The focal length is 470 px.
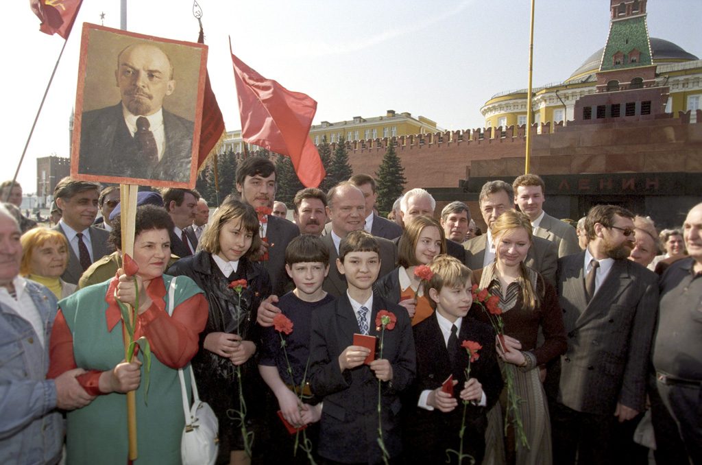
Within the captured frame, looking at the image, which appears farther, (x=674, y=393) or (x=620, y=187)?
(x=620, y=187)

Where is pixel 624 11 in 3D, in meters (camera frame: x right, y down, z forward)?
(12.26, -9.90, 20.84)

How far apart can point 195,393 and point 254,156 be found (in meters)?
2.27

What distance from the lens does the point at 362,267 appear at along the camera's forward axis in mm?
2543

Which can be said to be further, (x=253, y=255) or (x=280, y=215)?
(x=280, y=215)

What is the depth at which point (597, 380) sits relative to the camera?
2777 mm

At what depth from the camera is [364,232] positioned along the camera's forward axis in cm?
277

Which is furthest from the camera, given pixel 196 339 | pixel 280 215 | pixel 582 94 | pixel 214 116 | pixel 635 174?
pixel 582 94

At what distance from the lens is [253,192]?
3.75 m

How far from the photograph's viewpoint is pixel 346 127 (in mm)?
57031

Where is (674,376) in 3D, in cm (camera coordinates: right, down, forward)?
(167, 75, 240)

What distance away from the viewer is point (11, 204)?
2.35 meters

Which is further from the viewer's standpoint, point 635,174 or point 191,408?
point 635,174

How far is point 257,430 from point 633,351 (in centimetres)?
225

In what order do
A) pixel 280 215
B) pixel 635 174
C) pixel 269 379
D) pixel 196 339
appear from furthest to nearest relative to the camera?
pixel 635 174
pixel 280 215
pixel 269 379
pixel 196 339

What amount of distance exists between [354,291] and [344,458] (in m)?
0.83

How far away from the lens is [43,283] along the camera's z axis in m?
2.77

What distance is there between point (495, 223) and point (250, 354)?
170cm

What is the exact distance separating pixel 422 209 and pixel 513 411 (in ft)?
6.12

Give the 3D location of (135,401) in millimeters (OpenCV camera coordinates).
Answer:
(-969, 760, 2094)

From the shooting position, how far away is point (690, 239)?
2393 millimetres

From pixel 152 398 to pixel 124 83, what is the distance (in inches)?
57.2

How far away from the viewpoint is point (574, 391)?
9.29 ft
